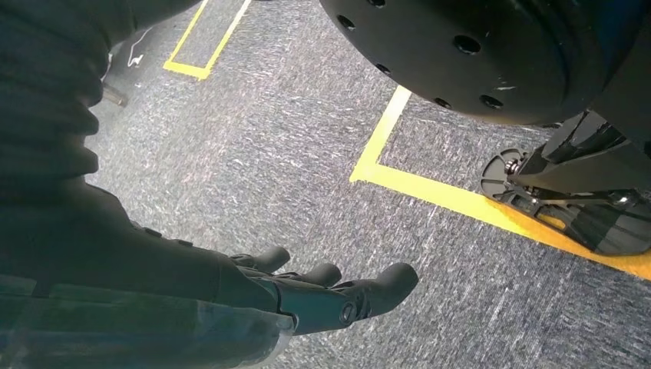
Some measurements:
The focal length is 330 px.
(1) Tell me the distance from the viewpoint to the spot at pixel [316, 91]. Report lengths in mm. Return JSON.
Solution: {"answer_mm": 962}
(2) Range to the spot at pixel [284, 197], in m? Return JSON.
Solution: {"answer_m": 0.881}
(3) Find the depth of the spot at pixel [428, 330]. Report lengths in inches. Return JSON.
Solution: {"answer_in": 22.3}
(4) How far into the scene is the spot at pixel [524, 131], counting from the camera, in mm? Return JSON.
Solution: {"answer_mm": 592}
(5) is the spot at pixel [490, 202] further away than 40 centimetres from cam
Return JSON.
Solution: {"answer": true}
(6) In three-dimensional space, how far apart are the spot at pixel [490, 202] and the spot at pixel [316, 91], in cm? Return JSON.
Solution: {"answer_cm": 58.4}
